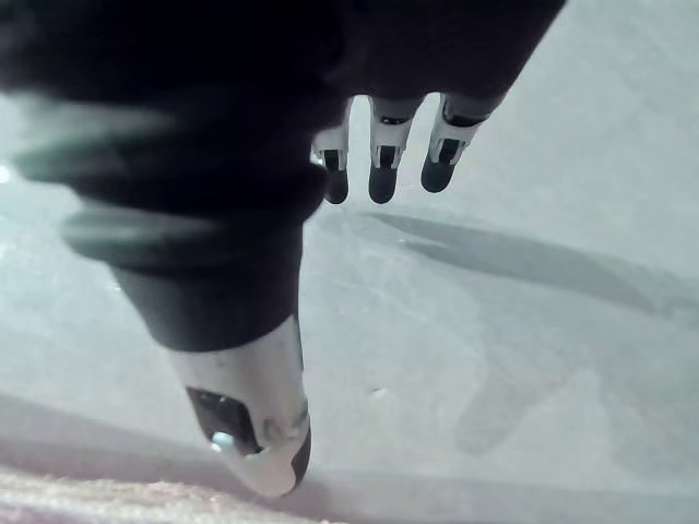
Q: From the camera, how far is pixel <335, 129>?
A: 122 millimeters
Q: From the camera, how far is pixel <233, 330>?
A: 62 millimeters
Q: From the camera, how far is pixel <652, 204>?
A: 211 millimeters
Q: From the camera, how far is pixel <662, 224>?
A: 209 millimeters
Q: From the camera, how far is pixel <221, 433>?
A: 74 millimeters
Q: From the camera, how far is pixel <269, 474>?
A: 88 millimeters
